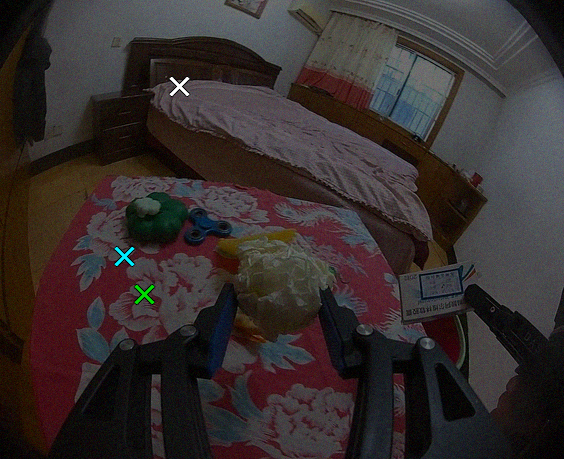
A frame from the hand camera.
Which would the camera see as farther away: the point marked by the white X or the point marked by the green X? Probably the point marked by the white X.
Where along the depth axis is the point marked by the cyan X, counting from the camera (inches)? About 8.7 inches.
